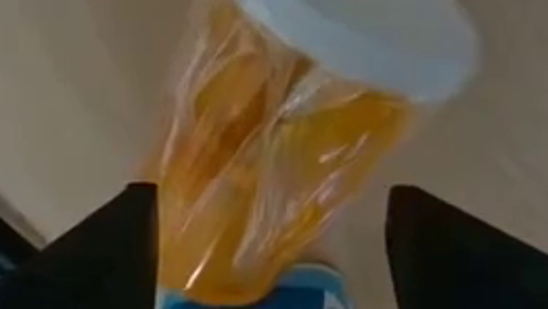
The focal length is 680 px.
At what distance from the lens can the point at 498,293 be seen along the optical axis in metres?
0.076

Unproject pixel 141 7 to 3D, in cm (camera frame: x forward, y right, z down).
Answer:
(14.2, -2.9, -3.2)

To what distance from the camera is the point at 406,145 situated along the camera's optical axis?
0.502 feet

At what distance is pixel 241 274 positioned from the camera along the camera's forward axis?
13.7 centimetres

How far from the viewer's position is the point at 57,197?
0.172 m

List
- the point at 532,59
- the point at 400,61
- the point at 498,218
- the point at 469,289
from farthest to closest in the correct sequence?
1. the point at 498,218
2. the point at 532,59
3. the point at 400,61
4. the point at 469,289

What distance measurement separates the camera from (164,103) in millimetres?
153

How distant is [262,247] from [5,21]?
0.076 meters

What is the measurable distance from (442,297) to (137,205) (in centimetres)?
4.2

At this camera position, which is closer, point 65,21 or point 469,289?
point 469,289

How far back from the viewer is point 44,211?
0.574 feet

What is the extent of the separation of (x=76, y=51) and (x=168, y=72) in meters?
0.022

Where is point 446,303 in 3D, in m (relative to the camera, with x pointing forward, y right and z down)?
(0.089, 0.022, 0.019)

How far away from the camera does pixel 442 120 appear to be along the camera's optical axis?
0.149m

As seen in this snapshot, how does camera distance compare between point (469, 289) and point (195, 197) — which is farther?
point (195, 197)

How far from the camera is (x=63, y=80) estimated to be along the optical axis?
153 mm

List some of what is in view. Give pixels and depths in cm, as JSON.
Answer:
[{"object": "orange bottle", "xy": [293, 107], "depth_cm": 11.7}]
